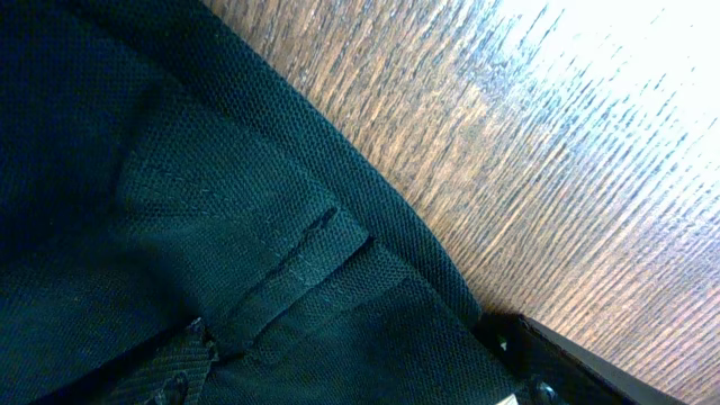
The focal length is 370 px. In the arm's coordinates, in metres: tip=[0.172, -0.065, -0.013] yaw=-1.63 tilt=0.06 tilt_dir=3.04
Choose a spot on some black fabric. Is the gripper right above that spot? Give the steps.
Black fabric: at (196, 206)
Where the gripper would land: (356, 335)
Gap right in the picture ≈ -0.033 m
Gap up in the picture ≈ 0.039 m
Picture right, in the arm's axes = (cos(yaw), sin(yaw)) = (cos(-1.63), sin(-1.63)) = (-0.059, -0.998)
Picture up, in the arm's axes = (-sin(yaw), cos(yaw)) = (0.998, -0.059)
Move = gap right × picture right + gap up × picture up = -0.033 × (-0.059, -0.998) + 0.039 × (0.998, -0.059) = (0.041, 0.031) m
Target = tip + move = (0.172, -0.065) + (0.041, 0.031) = (0.213, -0.034) m
Length of the move = √(0.041² + 0.031²) = 0.051 m
Lined up (within 0.02 m)? 0.051 ≥ 0.02, so no
